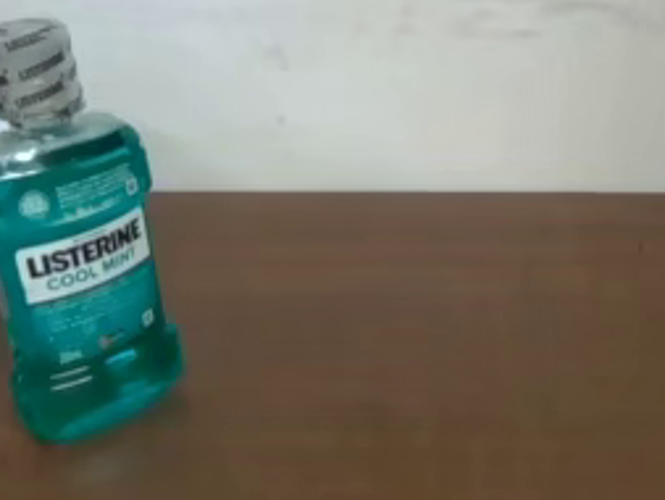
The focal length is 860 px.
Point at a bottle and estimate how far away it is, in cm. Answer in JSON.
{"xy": [51, 177], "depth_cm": 32.9}
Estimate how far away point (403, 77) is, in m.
0.622
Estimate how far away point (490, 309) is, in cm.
49.6
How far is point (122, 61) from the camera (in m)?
0.611
